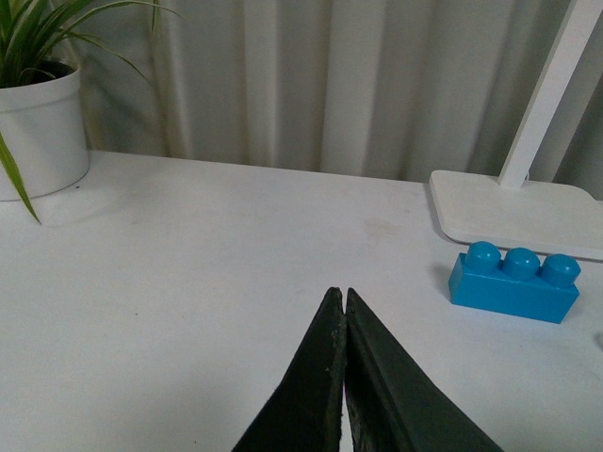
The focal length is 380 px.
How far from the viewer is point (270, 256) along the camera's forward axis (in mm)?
399

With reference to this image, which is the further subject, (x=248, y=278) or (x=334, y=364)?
(x=248, y=278)

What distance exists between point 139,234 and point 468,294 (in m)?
0.346

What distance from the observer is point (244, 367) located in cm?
28.6

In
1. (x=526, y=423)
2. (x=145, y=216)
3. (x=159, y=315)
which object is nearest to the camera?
(x=526, y=423)

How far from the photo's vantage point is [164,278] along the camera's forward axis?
1.193 feet

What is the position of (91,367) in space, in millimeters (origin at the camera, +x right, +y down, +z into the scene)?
(-157, 102, 280)

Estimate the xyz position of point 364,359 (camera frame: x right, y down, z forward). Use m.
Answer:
(0.012, 0.025, 0.074)

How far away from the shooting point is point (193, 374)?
0.279 m

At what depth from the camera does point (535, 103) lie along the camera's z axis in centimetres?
43.9

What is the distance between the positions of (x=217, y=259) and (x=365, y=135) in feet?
1.032

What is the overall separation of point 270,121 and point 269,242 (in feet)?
0.822

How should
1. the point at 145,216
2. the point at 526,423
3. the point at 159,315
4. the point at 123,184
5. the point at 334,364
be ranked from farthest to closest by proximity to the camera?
the point at 123,184 > the point at 145,216 > the point at 159,315 > the point at 526,423 > the point at 334,364

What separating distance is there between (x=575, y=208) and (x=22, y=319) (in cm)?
61.8

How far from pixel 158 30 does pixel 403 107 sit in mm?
384

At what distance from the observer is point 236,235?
1.399ft

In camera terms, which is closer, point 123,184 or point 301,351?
point 301,351

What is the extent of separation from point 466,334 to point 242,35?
19.33 inches

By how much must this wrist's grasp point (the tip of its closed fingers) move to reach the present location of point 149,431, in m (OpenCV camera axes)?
(-0.109, 0.112, 0.141)

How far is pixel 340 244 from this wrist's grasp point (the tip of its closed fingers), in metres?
0.323

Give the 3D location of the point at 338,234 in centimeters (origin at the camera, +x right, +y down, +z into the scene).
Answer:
(4.4, 0.4, 43.7)

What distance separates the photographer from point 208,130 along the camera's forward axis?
62.6cm

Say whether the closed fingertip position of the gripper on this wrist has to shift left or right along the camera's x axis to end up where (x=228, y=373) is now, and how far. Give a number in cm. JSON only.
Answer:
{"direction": "left", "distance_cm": 6.5}

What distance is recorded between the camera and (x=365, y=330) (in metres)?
0.080

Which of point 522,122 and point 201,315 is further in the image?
point 522,122

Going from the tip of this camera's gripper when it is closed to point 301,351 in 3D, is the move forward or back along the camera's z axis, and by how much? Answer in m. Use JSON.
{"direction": "back", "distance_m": 0.028}

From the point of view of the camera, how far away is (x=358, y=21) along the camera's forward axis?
49.7 cm
